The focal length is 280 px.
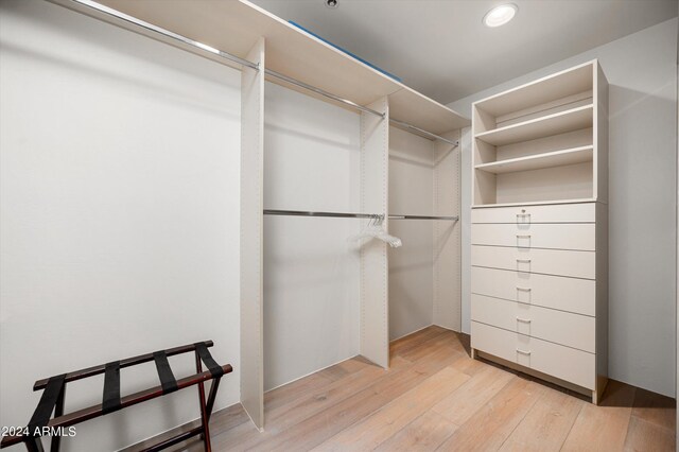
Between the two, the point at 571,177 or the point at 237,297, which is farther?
the point at 571,177

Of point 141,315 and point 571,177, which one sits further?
point 571,177

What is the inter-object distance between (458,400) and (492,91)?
253 cm

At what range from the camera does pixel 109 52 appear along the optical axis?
1309 mm

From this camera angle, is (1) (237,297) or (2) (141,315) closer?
(2) (141,315)

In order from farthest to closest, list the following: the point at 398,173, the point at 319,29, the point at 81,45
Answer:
the point at 398,173, the point at 319,29, the point at 81,45

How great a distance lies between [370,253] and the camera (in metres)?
2.20

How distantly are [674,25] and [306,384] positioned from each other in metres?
3.23

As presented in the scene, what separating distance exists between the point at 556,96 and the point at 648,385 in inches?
79.6

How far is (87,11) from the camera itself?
48.3 inches

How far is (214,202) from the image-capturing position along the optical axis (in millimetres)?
1595

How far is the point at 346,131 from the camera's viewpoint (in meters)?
2.22

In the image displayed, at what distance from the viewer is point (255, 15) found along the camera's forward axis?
4.26 feet

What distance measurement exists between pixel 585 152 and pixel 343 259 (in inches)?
67.0

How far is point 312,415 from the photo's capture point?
157cm

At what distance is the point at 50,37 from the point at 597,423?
10.4 ft

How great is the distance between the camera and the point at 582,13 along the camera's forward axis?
5.57 ft

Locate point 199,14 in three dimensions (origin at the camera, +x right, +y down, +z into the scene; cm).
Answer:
(-64, -97, 130)

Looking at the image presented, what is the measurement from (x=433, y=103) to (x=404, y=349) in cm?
202

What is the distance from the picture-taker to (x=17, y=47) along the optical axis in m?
1.13

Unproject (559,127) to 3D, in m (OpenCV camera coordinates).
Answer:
(1.58, -0.70, 2.04)

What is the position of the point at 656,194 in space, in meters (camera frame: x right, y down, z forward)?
(2.00, -0.20, 1.79)

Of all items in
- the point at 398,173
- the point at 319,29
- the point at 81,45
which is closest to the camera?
the point at 81,45
